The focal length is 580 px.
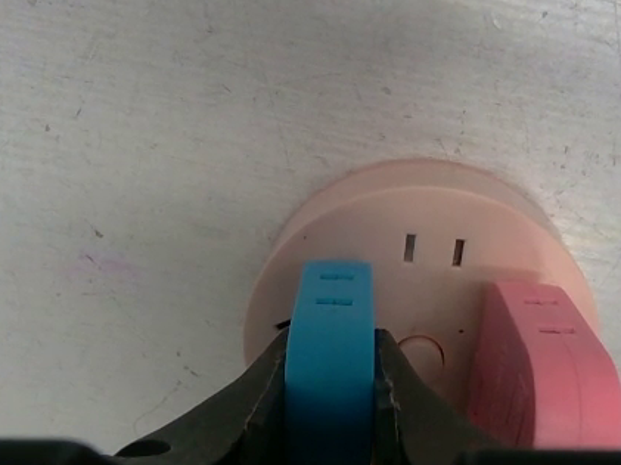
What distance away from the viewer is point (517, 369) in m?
0.116

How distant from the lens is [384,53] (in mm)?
161

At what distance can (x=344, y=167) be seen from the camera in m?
0.174

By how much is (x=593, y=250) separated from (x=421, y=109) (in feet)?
0.225

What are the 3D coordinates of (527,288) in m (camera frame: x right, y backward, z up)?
(0.052, -0.134, -0.013)

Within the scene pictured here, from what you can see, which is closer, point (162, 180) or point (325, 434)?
point (325, 434)

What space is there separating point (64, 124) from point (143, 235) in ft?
0.130

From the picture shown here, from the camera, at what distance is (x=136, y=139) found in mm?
180

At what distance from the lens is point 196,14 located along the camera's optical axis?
16.6cm

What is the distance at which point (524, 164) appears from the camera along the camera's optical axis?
0.543 ft

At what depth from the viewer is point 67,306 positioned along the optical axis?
20.4cm

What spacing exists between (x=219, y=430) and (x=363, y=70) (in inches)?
4.44

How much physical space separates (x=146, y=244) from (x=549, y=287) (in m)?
0.124

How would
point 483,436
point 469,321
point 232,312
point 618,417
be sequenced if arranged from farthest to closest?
point 232,312 > point 469,321 > point 618,417 > point 483,436

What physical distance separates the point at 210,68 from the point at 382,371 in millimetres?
104

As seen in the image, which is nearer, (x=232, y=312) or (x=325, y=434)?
(x=325, y=434)

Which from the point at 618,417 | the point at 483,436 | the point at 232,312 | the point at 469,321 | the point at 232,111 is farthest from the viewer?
the point at 232,312

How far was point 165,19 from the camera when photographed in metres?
0.167

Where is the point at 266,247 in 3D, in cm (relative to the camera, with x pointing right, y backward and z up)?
(-1.4, -18.6, -0.5)

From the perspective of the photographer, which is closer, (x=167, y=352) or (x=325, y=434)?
(x=325, y=434)

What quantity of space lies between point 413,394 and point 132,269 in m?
0.126

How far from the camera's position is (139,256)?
0.193 m

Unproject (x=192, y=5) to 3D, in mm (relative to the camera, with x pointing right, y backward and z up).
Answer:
(-32, -165, 61)
